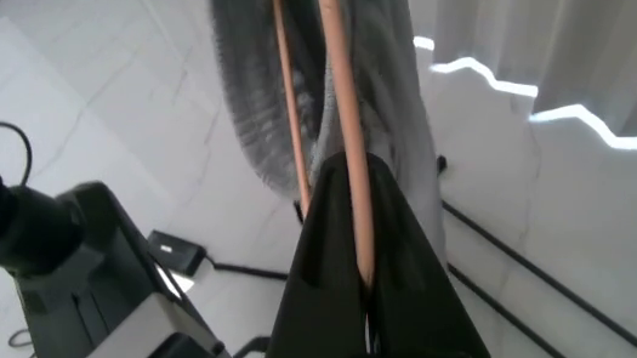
The estimated depth of pixel (458, 45) from the camera is 1.46 m.
Looking through the camera, pixel (473, 267) is about 1.08 m away.
In this image, the depth of pixel (528, 129) is roughly 1.27 m.
Pixel (566, 142) and pixel (567, 259) sit about 0.39 m from each other.
